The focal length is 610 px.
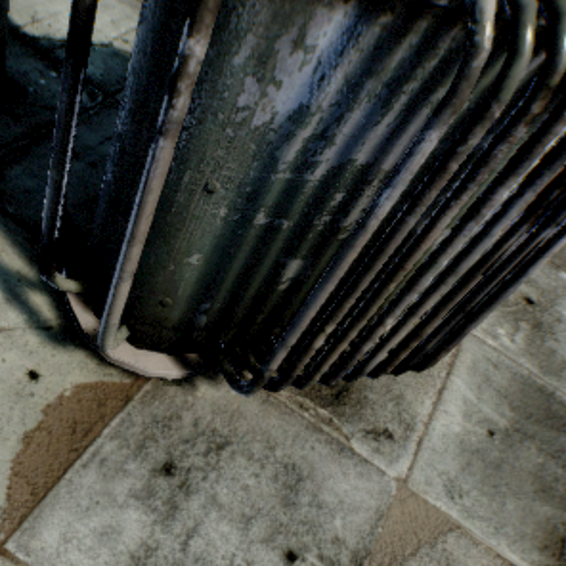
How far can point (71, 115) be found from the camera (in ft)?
9.88

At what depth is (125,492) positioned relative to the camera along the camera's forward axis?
11.2ft

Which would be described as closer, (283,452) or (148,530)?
(148,530)

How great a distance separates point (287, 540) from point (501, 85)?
105 inches

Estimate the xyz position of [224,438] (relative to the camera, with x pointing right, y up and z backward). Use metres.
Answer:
(-0.40, -1.06, -3.98)

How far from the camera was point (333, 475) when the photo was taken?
415 cm

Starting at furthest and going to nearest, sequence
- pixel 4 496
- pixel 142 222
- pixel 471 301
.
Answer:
pixel 471 301, pixel 4 496, pixel 142 222

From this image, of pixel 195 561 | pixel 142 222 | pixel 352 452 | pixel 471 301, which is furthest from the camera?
pixel 352 452

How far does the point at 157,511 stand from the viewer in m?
3.42

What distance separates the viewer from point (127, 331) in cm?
388

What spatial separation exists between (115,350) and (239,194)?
142 cm

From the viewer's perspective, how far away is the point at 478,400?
529 cm

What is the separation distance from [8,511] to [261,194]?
2.18m

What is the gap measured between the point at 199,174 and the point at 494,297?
6.66ft

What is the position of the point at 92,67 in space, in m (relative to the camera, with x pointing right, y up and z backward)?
(-1.94, 2.09, -6.32)

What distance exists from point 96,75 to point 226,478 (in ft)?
14.3

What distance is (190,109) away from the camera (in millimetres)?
2914

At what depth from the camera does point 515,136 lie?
108 inches

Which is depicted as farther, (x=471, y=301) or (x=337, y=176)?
(x=471, y=301)

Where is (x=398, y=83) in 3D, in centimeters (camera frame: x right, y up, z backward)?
(49, 86, -305)

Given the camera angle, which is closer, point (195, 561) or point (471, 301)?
point (195, 561)

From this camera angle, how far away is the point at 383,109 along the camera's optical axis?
3.14m

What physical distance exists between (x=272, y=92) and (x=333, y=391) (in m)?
2.53
